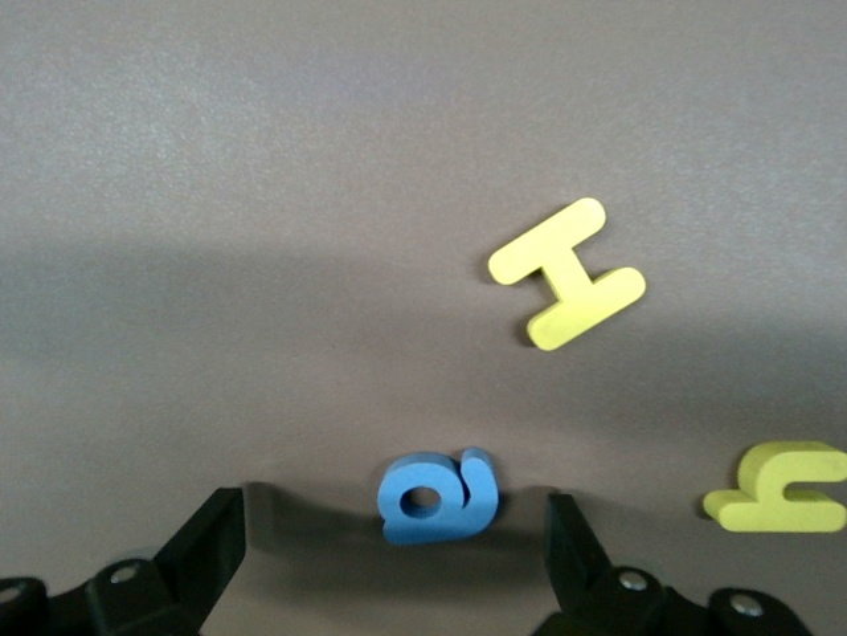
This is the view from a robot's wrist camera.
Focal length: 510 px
Measured from the fingertips, the blue round-bowled letter at x=437, y=498 is 25 mm away.
